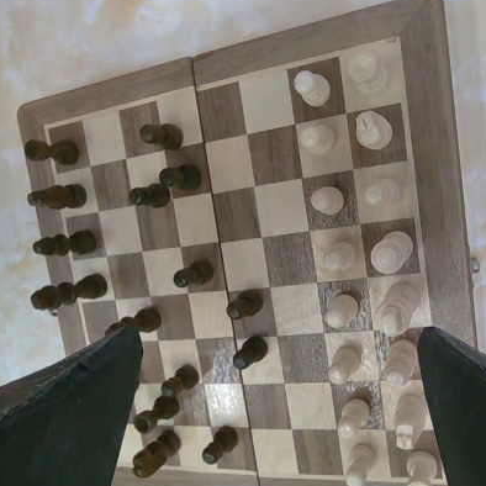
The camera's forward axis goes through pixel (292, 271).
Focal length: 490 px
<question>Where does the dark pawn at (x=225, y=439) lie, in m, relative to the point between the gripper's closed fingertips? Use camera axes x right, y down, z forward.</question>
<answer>(-0.040, 0.089, 0.163)</answer>
